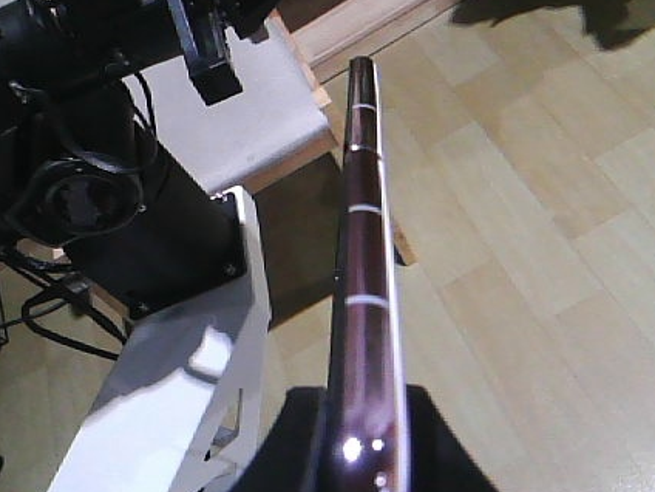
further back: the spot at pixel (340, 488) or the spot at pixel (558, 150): spot at pixel (558, 150)
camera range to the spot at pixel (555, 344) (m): 1.26
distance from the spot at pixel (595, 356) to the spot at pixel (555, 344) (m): 0.07
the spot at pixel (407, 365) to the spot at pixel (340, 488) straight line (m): 1.27
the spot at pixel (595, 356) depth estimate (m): 1.22
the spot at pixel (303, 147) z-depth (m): 1.18
